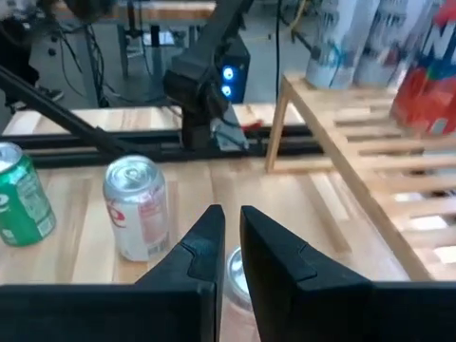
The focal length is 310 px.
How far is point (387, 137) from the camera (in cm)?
30.9
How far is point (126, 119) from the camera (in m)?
0.624
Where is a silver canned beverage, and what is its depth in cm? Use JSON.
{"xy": [342, 17], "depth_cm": 31.9}
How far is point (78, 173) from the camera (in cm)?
49.6
